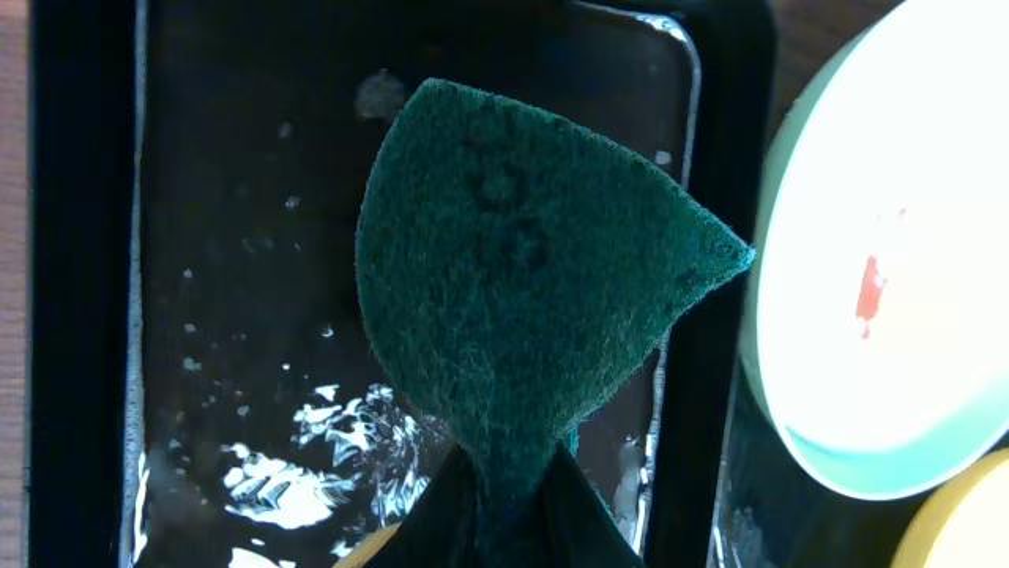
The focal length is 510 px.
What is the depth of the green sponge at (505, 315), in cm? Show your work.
Real size ≈ 5.1 cm
Edge pixels: (362, 210), (613, 395)
Size in the image = √((613 − 362)² + (395 − 210)²) = 312 px
Depth = focal length × real size / size in the image = 510 × 5.1 / 312 = 8.3 cm
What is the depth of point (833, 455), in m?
0.199
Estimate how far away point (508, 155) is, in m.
0.078
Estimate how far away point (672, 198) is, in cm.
8.1
